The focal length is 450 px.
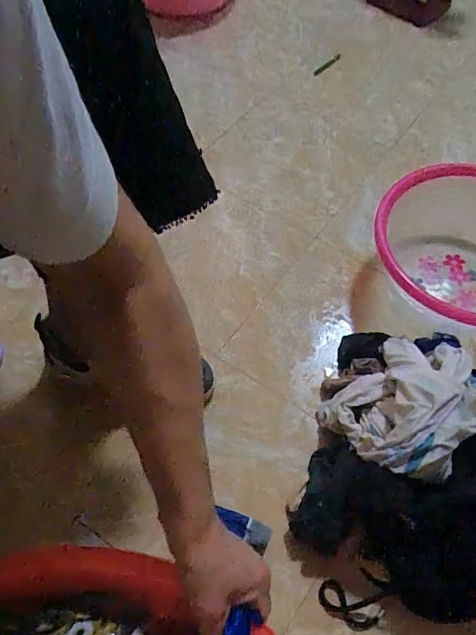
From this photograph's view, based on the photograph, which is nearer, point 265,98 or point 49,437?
point 49,437

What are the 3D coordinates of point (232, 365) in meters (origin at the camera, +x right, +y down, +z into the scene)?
(-0.007, 0.078, 0.699)

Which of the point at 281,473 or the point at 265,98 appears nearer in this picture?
the point at 281,473

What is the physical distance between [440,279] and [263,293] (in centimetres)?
31.1

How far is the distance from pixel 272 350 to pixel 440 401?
28.7 centimetres

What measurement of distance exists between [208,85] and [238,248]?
46.3 cm

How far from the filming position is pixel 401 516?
19.91 inches

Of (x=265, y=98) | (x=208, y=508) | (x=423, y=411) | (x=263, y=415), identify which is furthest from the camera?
(x=265, y=98)

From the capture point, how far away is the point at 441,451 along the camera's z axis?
46.6cm

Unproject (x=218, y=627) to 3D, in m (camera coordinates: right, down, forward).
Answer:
(-0.017, 0.263, 0.345)

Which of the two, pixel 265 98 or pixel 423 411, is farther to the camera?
pixel 265 98

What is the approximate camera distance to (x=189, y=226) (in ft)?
2.769

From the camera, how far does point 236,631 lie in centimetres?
34.1

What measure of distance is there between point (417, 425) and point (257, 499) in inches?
9.62

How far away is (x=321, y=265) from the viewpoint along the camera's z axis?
2.660 ft

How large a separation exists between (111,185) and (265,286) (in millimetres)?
509

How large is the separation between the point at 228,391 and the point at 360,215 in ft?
1.416

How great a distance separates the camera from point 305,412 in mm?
647

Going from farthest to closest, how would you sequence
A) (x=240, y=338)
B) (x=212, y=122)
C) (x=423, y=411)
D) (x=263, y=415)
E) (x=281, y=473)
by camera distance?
(x=212, y=122) > (x=240, y=338) > (x=263, y=415) > (x=281, y=473) > (x=423, y=411)

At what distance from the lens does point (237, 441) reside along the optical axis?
2.047 feet

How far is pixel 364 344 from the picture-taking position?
0.671m

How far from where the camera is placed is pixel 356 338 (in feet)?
2.254

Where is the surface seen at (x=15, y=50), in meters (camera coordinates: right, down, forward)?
(-0.092, -0.108, 0.220)
